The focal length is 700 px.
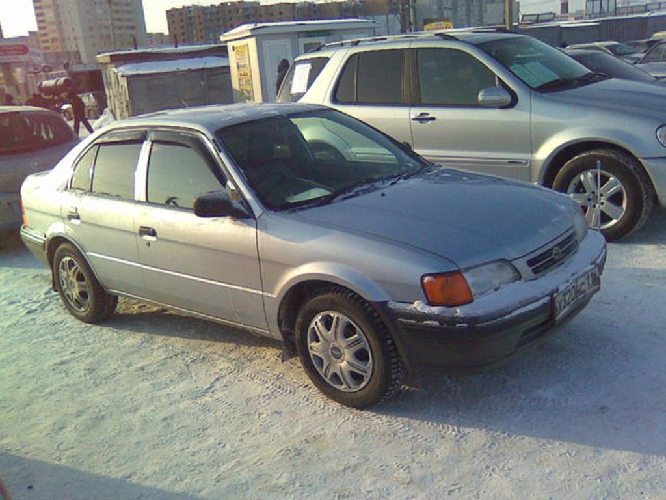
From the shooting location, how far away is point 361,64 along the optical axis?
22.3 feet

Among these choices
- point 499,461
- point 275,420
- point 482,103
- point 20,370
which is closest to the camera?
point 499,461

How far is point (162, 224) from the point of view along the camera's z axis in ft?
13.9

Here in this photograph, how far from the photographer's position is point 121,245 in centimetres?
459

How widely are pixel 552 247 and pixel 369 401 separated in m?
1.21

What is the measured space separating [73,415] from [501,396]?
2302mm

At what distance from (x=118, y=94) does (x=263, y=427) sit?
62.3 ft

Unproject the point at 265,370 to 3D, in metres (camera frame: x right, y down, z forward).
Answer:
(-0.40, 0.72, 4.15)

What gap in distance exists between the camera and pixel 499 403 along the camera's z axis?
350 cm

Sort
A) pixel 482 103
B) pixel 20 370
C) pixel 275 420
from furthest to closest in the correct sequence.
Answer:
pixel 482 103, pixel 20 370, pixel 275 420

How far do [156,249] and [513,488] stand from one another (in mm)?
2550

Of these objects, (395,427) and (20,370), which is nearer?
(395,427)

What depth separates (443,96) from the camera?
6.38 m

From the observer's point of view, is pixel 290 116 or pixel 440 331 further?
pixel 290 116

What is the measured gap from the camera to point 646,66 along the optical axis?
46.4 ft

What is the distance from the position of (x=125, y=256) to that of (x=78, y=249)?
2.07 feet

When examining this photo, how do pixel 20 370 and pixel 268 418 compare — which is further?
pixel 20 370

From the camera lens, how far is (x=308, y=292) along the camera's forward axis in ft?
12.1

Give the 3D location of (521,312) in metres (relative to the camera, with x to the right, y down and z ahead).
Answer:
(0.87, 0.29, 3.22)

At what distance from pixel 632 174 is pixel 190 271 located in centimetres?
354

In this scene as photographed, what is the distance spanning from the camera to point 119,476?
322 centimetres

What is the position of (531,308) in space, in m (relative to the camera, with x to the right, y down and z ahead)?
(0.92, 0.27, 3.25)

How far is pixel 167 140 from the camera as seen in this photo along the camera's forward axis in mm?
4383
